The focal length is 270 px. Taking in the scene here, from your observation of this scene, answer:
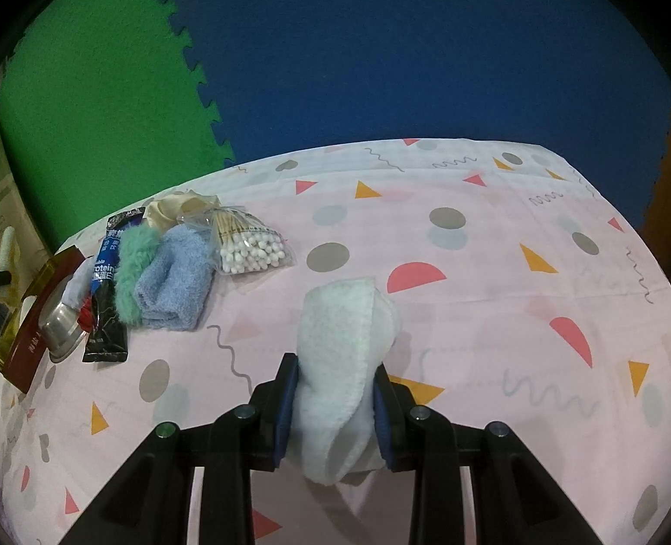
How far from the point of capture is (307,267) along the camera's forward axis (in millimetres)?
191

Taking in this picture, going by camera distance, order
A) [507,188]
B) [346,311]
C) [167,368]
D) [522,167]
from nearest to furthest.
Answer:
[346,311], [167,368], [507,188], [522,167]

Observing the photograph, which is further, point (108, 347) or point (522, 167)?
point (522, 167)

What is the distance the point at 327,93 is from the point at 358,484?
1.383 feet

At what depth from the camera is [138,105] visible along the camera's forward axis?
30.7 centimetres

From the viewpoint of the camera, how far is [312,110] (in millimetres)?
340

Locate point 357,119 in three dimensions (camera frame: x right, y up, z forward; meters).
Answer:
(0.033, 0.225, 0.345)

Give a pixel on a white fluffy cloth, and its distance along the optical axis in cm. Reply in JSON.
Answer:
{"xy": [343, 360], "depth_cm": 9.4}

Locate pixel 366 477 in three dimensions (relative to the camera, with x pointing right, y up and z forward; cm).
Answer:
(1.4, -8.9, 9.0)

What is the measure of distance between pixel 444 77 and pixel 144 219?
1.386 feet

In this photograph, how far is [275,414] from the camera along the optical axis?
7.4 centimetres

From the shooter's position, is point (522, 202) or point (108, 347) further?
point (522, 202)

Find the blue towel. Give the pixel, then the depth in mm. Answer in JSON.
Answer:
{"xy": [174, 282], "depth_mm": 164}

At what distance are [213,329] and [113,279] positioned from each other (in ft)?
0.366

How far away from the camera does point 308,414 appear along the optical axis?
0.092 meters

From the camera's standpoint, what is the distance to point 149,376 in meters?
0.141

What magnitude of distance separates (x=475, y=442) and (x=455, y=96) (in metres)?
0.416

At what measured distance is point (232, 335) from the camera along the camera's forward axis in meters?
0.157

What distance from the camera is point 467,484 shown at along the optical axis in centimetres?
7.8
